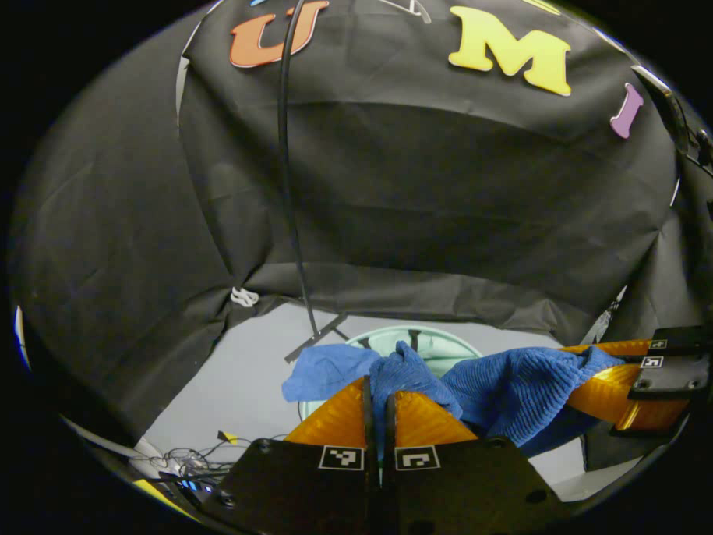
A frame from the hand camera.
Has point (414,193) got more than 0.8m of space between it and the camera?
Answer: No
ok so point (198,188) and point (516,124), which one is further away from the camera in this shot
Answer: Point (198,188)
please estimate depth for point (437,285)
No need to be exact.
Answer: 0.83m
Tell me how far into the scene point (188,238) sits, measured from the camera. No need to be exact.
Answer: 0.72m
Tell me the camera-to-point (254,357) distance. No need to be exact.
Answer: 0.76m
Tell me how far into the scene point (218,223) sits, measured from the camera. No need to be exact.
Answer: 0.77m
